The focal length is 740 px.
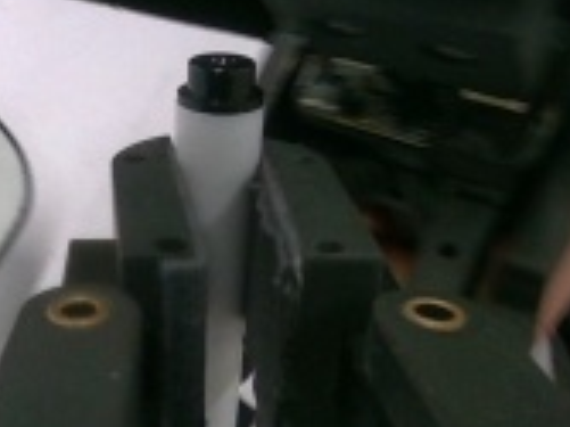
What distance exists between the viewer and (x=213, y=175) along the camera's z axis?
0.338 feet

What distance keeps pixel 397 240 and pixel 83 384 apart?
101 mm

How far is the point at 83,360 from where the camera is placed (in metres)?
0.067

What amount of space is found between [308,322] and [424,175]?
0.076 m

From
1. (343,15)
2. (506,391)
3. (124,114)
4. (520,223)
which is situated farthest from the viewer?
(124,114)

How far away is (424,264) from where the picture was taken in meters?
0.141

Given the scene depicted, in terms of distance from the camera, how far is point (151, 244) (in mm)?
83

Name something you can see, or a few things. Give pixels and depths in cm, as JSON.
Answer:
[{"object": "white marker", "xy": [216, 162], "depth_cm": 10.2}]

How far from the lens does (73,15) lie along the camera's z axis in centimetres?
46.4

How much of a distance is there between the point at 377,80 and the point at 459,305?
8.1 centimetres

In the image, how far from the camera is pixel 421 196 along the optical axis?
0.153 metres

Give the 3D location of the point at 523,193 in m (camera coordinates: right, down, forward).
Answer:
(0.044, -0.003, 0.150)

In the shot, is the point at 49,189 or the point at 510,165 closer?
the point at 510,165

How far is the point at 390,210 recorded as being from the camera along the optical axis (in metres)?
0.155

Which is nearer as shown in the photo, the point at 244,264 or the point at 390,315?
the point at 390,315

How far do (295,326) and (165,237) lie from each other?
0.018m

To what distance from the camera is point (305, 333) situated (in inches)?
3.39

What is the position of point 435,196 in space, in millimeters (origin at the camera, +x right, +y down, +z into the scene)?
(28, -3, 152)
